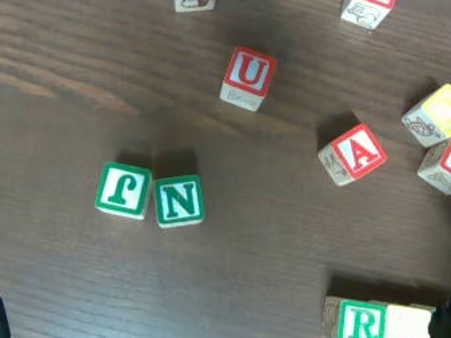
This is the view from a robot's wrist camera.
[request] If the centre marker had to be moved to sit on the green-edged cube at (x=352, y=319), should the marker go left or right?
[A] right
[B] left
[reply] [A] right
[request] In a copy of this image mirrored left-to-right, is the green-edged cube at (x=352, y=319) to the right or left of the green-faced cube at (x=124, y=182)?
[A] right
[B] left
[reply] [B] left
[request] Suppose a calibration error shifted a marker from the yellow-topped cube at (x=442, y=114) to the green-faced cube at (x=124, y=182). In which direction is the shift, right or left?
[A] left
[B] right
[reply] [A] left
